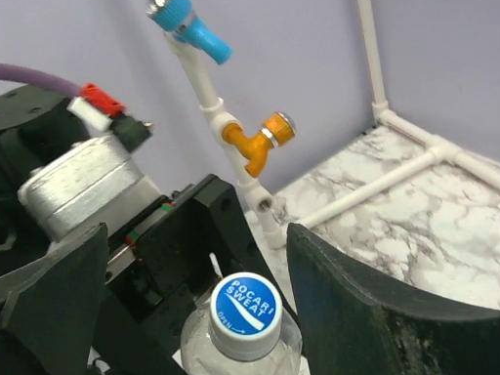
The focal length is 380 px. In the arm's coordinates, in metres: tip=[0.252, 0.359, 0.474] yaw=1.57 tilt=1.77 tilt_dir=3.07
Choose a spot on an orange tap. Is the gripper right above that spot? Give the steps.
Orange tap: at (276, 132)
Going straight down, the gripper lands at: (219, 275)
Gap right in the image ≈ 0.036 m
Gap up in the image ≈ 0.294 m
Image right, in the arm's axes = (cos(yaw), sin(yaw)) = (cos(1.57), sin(1.57)) = (0.001, 1.000)
Image up, in the arm's axes = (-sin(yaw), cos(yaw)) = (-1.000, 0.001)
Move = gap right × image right + gap up × image up = 0.036 × (0.001, 1.000) + 0.294 × (-1.000, 0.001) = (-0.294, 0.036) m
Goal = tip + move = (0.252, 0.359) + (-0.294, 0.036) = (-0.042, 0.395) m
Length of the move = √((-0.294)² + 0.036²) = 0.296 m
Lined up (within 0.02 m)? 0.296 ≥ 0.02, so no
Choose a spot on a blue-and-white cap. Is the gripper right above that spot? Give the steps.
Blue-and-white cap: at (245, 302)
Going straight down, the gripper lands at: (219, 275)
Gap right in the image ≈ 0.009 m
Gap up in the image ≈ -0.013 m
Image right, in the arm's axes = (cos(yaw), sin(yaw)) = (cos(1.57), sin(1.57)) = (0.001, 1.000)
Image up, in the arm's axes = (-sin(yaw), cos(yaw)) = (-1.000, 0.001)
Move = gap right × image right + gap up × image up = 0.009 × (0.001, 1.000) + (-0.013) × (-1.000, 0.001) = (0.013, 0.009) m
Goal = tip + move = (0.252, 0.359) + (0.013, 0.009) = (0.265, 0.368) m
Length of the move = √(0.013² + 0.009²) = 0.016 m
Lined up (within 0.02 m)? 0.016 < 0.02, so yes
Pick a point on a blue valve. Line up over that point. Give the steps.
Blue valve: at (172, 12)
Going straight down, the gripper lands at: (219, 275)
Gap right in the image ≈ -0.019 m
Gap up in the image ≈ 0.260 m
Image right, in the arm's axes = (cos(yaw), sin(yaw)) = (cos(1.57), sin(1.57)) = (0.001, 1.000)
Image up, in the arm's axes = (-sin(yaw), cos(yaw)) = (-1.000, 0.001)
Move = gap right × image right + gap up × image up = -0.019 × (0.001, 1.000) + 0.260 × (-1.000, 0.001) = (-0.260, -0.019) m
Goal = tip + move = (0.252, 0.359) + (-0.260, -0.019) = (-0.008, 0.340) m
Length of the move = √((-0.260)² + (-0.019)²) = 0.261 m
Already lined up (within 0.02 m)? 0.261 ≥ 0.02, so no
